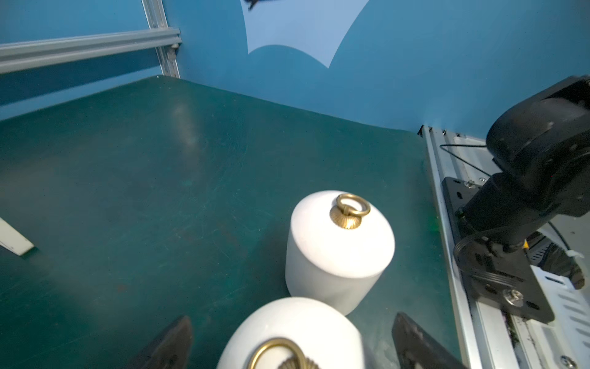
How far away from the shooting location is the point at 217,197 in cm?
25.7

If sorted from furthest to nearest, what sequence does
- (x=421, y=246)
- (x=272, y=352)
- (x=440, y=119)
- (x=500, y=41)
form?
(x=440, y=119) > (x=500, y=41) > (x=421, y=246) > (x=272, y=352)

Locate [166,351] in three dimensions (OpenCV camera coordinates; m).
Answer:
(-0.046, 0.052, 0.076)

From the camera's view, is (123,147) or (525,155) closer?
(525,155)

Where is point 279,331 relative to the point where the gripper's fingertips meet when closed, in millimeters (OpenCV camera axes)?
(-5, 5, -1)

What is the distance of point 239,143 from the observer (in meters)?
0.344

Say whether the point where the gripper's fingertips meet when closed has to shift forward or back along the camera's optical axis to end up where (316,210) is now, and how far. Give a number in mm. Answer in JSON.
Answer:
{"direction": "forward", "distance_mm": 52}

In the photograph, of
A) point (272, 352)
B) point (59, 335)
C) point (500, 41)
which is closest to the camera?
point (272, 352)

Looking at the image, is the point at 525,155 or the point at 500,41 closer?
the point at 525,155

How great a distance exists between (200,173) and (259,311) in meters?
0.225

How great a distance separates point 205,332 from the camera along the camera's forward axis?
161mm

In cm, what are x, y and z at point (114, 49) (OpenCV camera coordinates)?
(-37.9, -30.4, 44.4)

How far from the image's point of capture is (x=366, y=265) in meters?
0.129

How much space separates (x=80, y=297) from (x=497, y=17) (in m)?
0.664

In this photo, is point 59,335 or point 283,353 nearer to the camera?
point 283,353

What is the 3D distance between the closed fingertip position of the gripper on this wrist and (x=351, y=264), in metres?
0.051

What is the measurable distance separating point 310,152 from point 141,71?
1.676 feet

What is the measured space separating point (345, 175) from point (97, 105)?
1.538 ft

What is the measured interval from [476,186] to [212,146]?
414 mm

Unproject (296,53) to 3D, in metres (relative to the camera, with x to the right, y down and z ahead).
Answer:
(0.012, -0.327, 0.490)

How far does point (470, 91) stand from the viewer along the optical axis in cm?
41.9

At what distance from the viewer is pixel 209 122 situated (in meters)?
0.381

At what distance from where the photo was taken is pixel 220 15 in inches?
19.67

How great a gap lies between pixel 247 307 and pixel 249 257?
0.145 ft

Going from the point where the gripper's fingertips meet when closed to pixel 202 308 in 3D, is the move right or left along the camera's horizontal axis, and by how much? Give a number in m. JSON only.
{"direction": "left", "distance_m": 0.073}

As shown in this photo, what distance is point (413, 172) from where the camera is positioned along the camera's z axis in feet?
1.123

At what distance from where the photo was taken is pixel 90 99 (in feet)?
1.312
